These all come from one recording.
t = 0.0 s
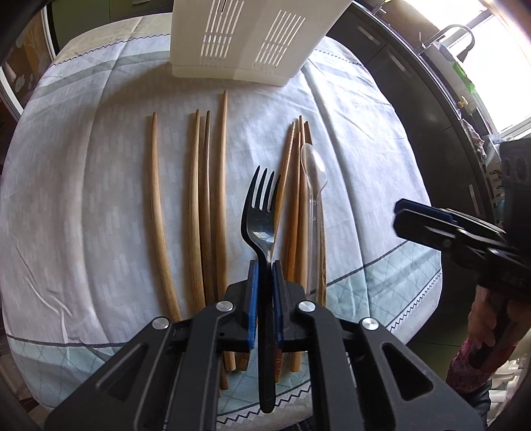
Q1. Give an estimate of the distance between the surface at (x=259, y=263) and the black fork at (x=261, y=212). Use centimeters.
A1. Around 3.5 centimetres.

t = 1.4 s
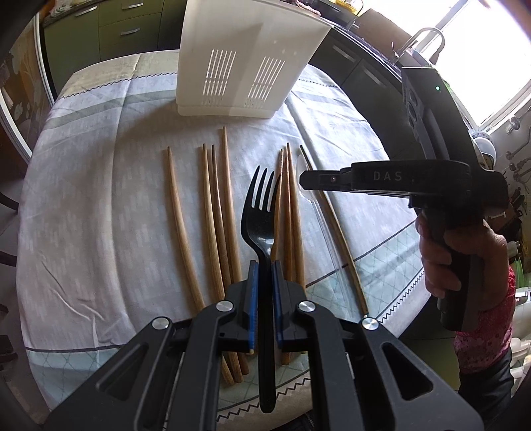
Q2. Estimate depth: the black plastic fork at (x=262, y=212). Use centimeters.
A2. The depth is 13.6 centimetres.

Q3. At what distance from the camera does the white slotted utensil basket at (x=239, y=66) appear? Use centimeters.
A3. About 16.7 centimetres.

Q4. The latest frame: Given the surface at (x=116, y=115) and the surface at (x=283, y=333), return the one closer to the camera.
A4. The surface at (x=283, y=333) is in front.

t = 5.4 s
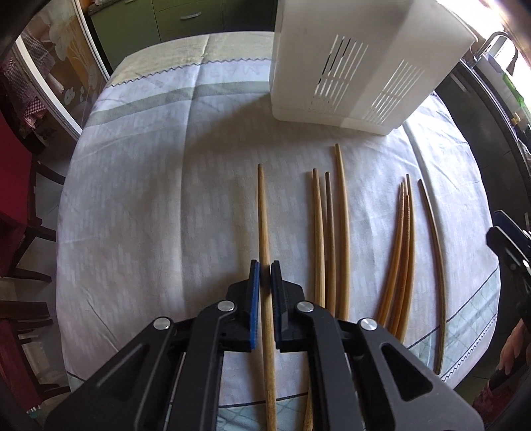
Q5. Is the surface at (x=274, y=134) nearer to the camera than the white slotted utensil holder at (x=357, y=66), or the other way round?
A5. That's the white slotted utensil holder at (x=357, y=66).

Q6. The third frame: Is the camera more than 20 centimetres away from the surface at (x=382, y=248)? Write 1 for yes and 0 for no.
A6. 0

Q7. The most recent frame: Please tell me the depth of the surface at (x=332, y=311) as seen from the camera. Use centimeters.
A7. Depth: 12.8 centimetres.

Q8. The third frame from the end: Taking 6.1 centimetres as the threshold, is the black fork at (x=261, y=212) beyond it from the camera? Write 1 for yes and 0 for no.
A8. 1

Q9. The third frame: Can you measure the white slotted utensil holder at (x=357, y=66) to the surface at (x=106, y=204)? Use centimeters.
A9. 22.4 centimetres

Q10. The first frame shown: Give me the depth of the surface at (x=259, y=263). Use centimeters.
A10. It's about 12.2 centimetres away.

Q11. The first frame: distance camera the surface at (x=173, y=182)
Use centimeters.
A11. The surface at (x=173, y=182) sits about 14.1 centimetres away.

